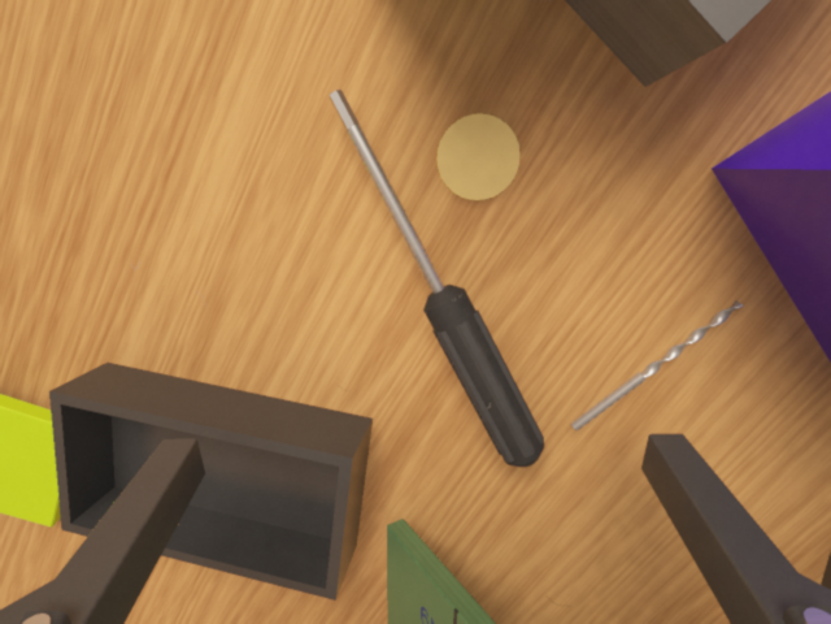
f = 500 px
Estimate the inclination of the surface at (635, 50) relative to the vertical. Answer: 0 deg.
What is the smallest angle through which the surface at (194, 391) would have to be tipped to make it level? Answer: 90 deg.
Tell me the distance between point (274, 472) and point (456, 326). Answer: 8.8 cm.
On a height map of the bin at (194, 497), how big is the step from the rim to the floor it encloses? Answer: 2.1 cm.
